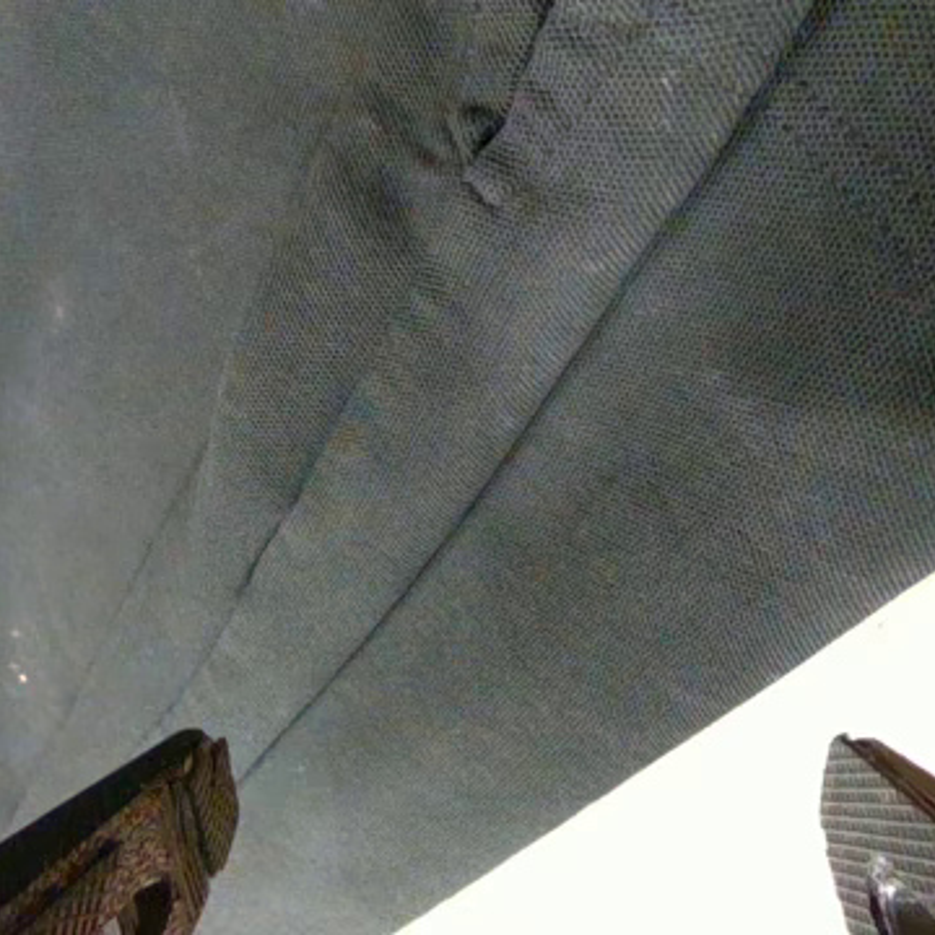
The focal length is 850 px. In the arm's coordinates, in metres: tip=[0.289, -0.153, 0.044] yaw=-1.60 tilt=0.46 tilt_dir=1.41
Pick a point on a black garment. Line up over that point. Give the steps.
Black garment: pixel (370, 375)
Going straight down, the gripper lands at: (671, 571)
Offset right in the picture: about -0.060 m
Offset up in the picture: about 0.025 m
Picture right, in the arm's axes = (cos(yaw), sin(yaw)) = (cos(-1.60), sin(-1.60)) = (-0.029, -1.000)
Picture up, in the arm's axes = (-sin(yaw), cos(yaw)) = (1.000, -0.029)
Move = offset right * picture right + offset up * picture up = -0.060 * (-0.029, -1.000) + 0.025 * (1.000, -0.029) = (0.027, 0.059) m
Goal = tip + move = (0.289, -0.153) + (0.027, 0.059) = (0.316, -0.094) m
Length of the move = sqrt(0.027^2 + 0.059^2) = 0.065 m
Lined up already (within 0.02 m)? 0.065 >= 0.02, so no
